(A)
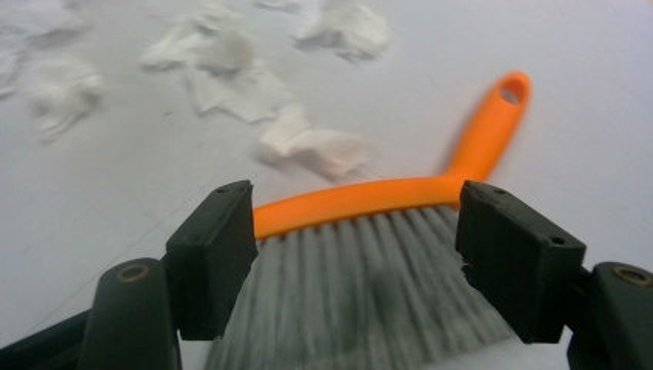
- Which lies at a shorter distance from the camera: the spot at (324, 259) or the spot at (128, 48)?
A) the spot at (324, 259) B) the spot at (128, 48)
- A
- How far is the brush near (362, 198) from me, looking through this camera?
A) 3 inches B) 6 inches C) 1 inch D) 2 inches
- B
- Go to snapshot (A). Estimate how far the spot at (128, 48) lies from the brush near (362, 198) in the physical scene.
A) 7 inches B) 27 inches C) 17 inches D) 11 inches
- A
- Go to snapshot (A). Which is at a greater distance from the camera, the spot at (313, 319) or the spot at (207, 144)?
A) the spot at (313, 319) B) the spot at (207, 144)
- B
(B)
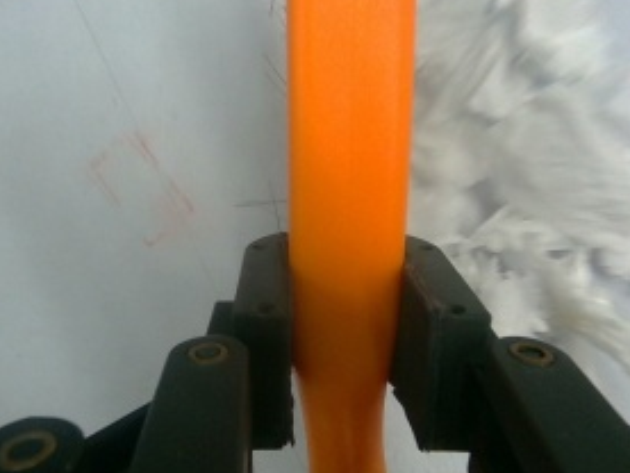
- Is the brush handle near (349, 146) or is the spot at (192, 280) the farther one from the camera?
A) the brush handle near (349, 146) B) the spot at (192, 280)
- B
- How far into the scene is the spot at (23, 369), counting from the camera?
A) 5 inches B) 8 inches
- B
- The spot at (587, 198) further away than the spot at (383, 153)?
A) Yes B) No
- A
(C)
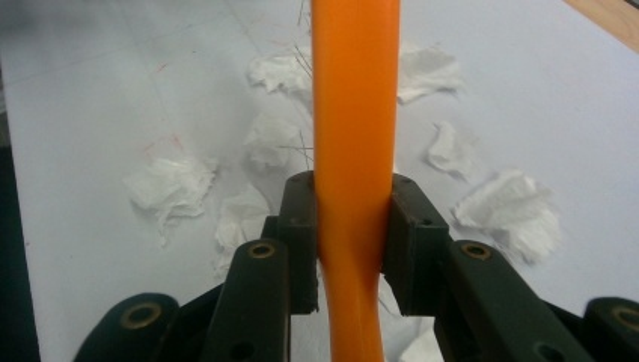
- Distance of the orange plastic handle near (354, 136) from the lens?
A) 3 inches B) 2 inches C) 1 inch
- A
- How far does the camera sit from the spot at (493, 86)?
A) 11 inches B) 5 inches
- A
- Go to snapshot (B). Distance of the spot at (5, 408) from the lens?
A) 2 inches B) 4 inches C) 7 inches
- C
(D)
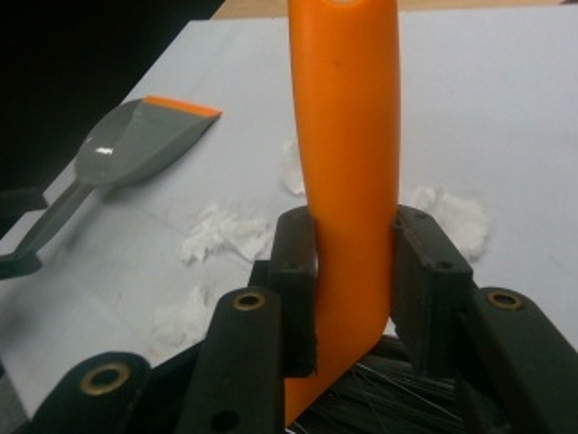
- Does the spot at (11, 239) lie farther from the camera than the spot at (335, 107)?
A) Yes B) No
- A
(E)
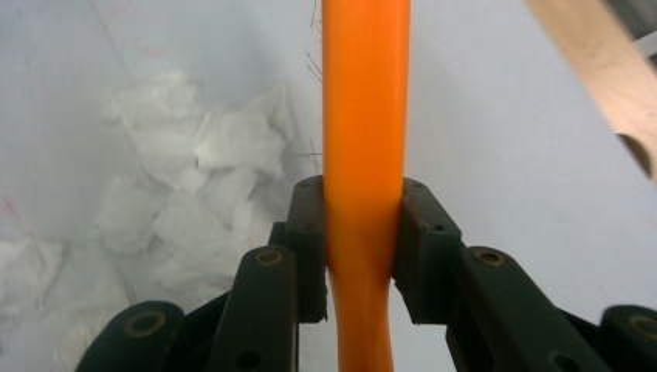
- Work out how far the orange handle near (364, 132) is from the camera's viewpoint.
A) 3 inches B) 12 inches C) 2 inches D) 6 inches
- A
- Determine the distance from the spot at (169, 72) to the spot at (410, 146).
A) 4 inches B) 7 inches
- B
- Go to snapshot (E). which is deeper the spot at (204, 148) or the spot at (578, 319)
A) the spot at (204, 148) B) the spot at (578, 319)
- A
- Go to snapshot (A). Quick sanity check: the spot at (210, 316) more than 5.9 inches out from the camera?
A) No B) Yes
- A
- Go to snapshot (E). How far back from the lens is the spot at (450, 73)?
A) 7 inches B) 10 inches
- B
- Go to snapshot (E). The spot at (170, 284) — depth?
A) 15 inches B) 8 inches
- B
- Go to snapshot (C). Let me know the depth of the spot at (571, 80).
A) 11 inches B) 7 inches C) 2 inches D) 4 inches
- A
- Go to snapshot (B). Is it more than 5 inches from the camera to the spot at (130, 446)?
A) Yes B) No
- B
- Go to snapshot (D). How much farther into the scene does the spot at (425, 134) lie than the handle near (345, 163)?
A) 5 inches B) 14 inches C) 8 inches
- C
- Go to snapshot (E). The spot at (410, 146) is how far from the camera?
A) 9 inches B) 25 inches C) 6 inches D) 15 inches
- A
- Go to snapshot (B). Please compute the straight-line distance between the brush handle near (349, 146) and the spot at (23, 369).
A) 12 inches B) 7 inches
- B
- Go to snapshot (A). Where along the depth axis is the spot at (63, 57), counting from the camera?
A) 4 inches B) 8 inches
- B
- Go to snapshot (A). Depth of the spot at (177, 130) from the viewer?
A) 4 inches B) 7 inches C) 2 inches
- B
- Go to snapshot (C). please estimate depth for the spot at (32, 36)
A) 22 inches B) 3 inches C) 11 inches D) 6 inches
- C
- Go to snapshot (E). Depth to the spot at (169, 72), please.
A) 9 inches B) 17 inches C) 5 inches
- A
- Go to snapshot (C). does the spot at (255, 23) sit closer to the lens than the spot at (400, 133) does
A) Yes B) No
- B
